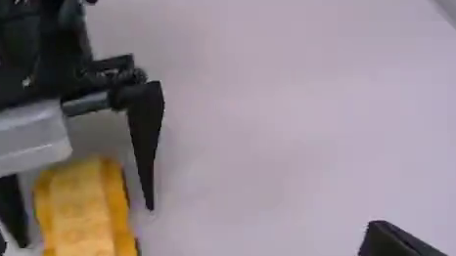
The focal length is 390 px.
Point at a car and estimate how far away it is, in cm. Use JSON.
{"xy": [84, 236], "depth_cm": 21.8}
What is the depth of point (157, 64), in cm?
33.9
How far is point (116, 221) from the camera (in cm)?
23.3
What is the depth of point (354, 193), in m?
0.28
